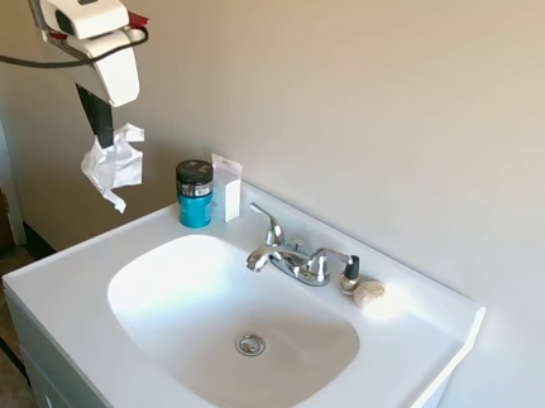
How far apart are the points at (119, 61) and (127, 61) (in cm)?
0.9
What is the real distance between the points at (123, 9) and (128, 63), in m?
0.056
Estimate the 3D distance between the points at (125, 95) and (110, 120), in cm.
11.1
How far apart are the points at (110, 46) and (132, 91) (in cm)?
5.6
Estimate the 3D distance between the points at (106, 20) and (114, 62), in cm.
4.3
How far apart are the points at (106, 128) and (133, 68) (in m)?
0.137
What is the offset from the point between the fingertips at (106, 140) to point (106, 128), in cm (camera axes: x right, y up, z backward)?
0.6, 1.3, 2.2
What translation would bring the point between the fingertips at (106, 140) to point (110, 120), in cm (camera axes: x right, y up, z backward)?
1.2, 2.3, 2.6
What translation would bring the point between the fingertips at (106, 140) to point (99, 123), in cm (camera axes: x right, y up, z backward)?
-0.1, 1.7, 3.6
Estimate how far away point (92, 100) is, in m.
0.637
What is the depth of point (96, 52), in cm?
53.4
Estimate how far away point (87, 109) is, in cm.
66.8
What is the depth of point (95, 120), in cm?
66.5
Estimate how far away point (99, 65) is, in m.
0.540
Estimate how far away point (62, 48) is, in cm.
61.6
